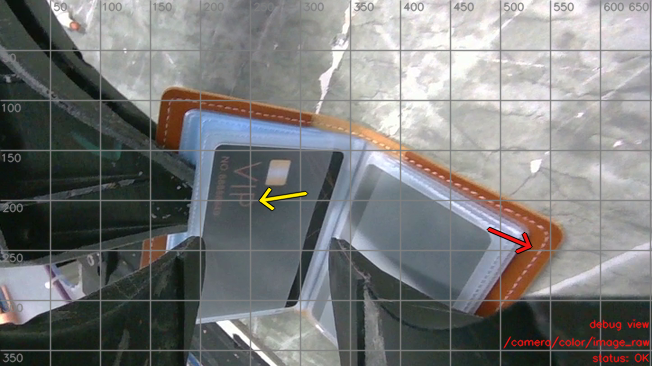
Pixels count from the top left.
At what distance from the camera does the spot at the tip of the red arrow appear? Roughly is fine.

13 centimetres

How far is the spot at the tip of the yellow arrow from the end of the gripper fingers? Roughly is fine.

2 centimetres

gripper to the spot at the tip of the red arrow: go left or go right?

Right

